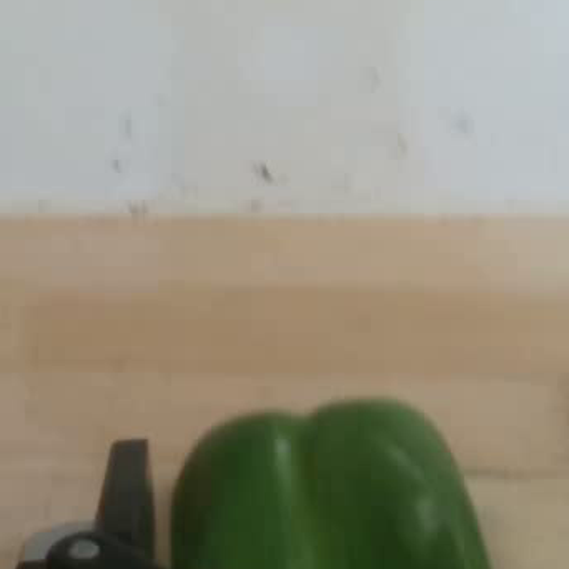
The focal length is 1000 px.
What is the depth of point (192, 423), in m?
0.260
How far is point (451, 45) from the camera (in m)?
0.306
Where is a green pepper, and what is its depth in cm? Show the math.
Pixel: (335, 513)
Endpoints: (172, 531), (470, 502)
Size in pixels = sqrt((470 - 172)**2 + (531 - 502)**2) = 299 px
Real size ~ 5.9 cm
Distance = focal length * real size / size in pixels = 1000 * 5.9 / 299 = 19.7 cm
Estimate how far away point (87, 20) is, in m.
0.326
